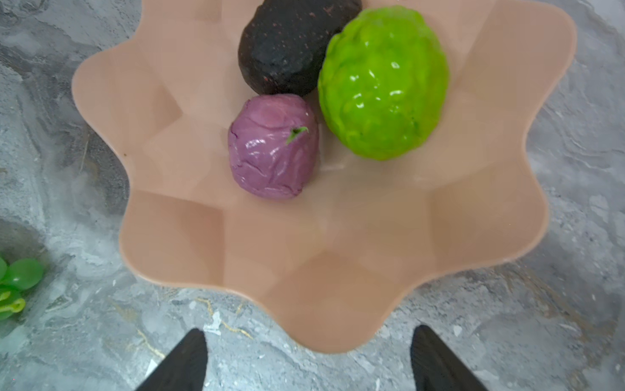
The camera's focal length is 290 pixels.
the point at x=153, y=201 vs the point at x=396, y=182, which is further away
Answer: The point at x=396, y=182
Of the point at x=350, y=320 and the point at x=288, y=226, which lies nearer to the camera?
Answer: The point at x=350, y=320
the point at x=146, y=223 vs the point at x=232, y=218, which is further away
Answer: The point at x=232, y=218
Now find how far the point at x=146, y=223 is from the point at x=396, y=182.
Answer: Around 14.4 centimetres
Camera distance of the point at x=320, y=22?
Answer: Around 15.9 centimetres
